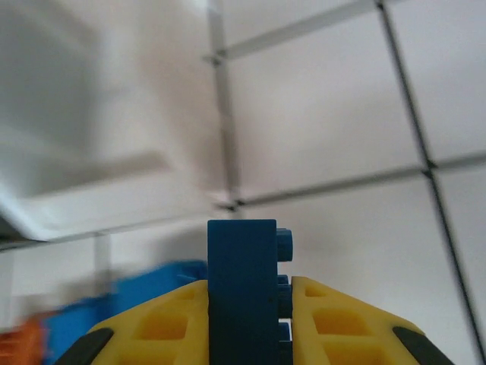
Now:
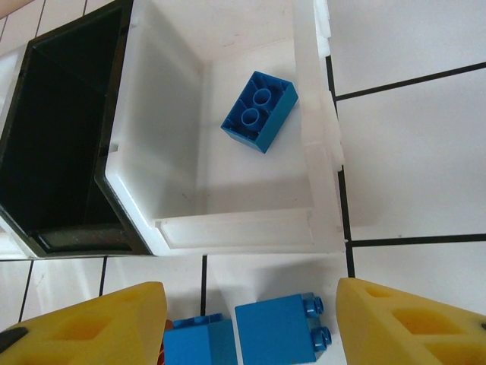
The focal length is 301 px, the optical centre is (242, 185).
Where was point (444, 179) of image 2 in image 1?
[322, 127]
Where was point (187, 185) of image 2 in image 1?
[72, 162]
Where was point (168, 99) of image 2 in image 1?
[35, 68]
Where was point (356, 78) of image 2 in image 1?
[240, 31]
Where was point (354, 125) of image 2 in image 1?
[239, 81]
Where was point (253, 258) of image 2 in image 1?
[147, 230]
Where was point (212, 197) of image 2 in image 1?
[105, 172]
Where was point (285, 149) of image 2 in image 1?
[173, 113]
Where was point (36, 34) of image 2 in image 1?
out of view
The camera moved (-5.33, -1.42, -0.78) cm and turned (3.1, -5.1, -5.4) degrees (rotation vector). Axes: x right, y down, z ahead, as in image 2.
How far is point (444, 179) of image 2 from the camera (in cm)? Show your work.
Same point in image 1: (322, 127)
Lens distortion: small
Without the rotation = (322, 127) rotated by (-3.1, 5.1, 5.4) degrees = (355, 151)
Disparity in x = 355 - 444 = -89 px
Pixels from centre = 355 - 242 = 113 px
Depth = (focal length · move right - pixels from centre · move ahead) / disparity = (301 · (-5.33) - 113 · (-0.78)) / (-89) = (-1604.33 - (-88.14)) / (-89) = -1516.19 / (-89) = 17.0 cm
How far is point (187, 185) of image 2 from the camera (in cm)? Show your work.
Same point in image 1: (72, 162)
Lens distortion: small
Without the rotation = (72, 162) rotated by (-3.1, 5.1, 5.4) degrees = (108, 165)
Disparity in x = 108 - 187 = -79 px
Pixels from centre = 108 - 242 = -134 px
Depth = (focal length · move right - pixels from centre · move ahead) / disparity = (301 · (-5.33) - (-134) · (-0.78)) / (-79) = (-1604.33 - 104.52) / (-79) = -1708.85 / (-79) = 21.6 cm
